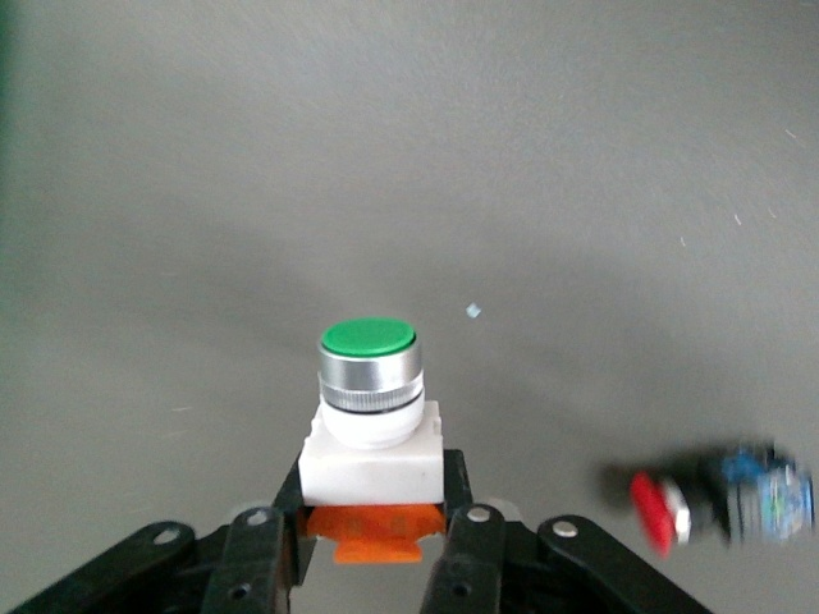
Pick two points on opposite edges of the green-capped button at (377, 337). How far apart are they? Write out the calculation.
Real span ≈ 2.5 cm
Endpoints: (321, 337), (413, 337)
Span in the image = 413 − 321 = 92 px
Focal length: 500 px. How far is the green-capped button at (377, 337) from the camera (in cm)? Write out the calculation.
Distance from the camera = focal length × real span ÷ span in the image = 500 × 2.5 ÷ 92 = 13.6 cm
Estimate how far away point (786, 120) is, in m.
0.213
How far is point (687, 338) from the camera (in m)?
0.249
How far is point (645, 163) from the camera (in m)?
0.224
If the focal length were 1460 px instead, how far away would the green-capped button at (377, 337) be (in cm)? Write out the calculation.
Distance from the camera = focal length × real span ÷ span in the image = 1460 × 2.5 ÷ 92 = 39.7 cm
